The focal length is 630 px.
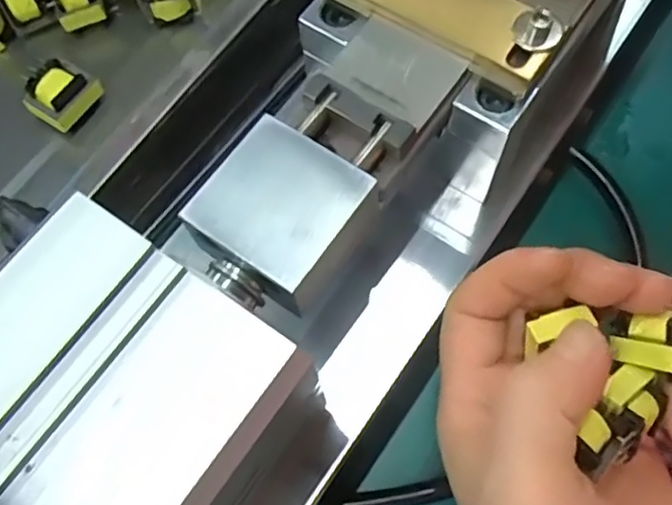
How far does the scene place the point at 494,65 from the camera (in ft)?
0.630

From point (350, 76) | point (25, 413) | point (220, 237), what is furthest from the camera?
point (350, 76)

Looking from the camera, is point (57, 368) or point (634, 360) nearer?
point (57, 368)

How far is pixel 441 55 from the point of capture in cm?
19.9

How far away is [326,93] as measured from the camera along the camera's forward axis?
0.631ft

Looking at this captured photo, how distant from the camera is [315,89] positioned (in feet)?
0.627

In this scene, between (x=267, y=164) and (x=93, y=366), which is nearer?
(x=93, y=366)

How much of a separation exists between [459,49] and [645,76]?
23.8cm

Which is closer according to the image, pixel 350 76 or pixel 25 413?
pixel 25 413

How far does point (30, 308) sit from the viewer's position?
14.8cm

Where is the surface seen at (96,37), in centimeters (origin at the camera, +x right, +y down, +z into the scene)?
(-11.3, -10.1, 29.8)

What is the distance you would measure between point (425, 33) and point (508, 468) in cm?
13.0

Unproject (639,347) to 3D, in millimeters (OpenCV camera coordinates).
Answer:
(88, 28, 185)

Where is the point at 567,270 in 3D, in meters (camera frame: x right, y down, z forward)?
(0.066, 0.005, 0.181)

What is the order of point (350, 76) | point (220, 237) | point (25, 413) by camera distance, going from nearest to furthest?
point (25, 413) → point (220, 237) → point (350, 76)

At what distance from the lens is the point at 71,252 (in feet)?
0.493

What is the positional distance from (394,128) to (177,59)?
0.145 metres

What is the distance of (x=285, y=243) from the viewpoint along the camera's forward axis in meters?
0.171

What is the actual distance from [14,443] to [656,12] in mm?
378

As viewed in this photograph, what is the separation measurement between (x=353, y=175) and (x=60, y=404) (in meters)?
0.093

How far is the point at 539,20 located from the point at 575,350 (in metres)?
0.099

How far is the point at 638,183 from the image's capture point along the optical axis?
1.305ft

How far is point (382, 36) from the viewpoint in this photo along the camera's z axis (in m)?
0.202
